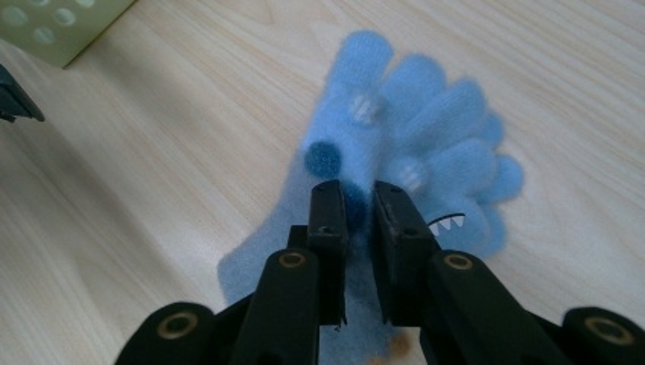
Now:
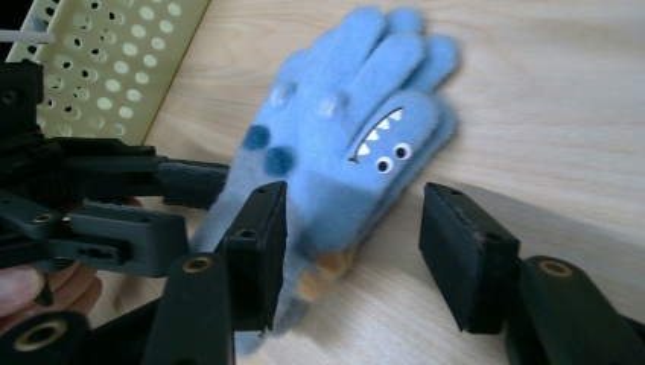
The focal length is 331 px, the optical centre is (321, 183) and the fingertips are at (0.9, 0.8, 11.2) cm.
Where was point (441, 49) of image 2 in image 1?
[509, 170]
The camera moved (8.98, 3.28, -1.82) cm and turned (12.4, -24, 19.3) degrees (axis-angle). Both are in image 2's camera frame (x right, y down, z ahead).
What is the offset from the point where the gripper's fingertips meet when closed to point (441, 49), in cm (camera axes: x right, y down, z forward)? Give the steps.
In image 1: (509, 170)
Lens distortion: small
Without the rotation = (509, 170) rotated by (-12.4, 24, -19.3) degrees = (752, 133)
Shift in x = 752 - 441 = 311 px
Pixels from centre = 752 - 321 = 431 px
Depth = (focal length · move right - pixels from centre · move ahead) / shift = (331 · 8.98 - 431 · (-1.82)) / 311 = (2972.38 - (-784.42)) / 311 = 3756.8 / 311 = 12.1 cm
Right of the camera = (x - centre x) · depth / focal length = (441 - 321) · 12.1 / 331 = 4.4 cm
Down from the camera = (y - centre y) · depth / focal length = (49 - 183) · 12.1 / 331 = -4.9 cm
Offset = (right, down, depth) - fingertips = (4.4, -4.9, 12.1) - (0.9, 0.8, 11.2) = (3.5, -5.7, 0.9) cm
Between the fingers? no
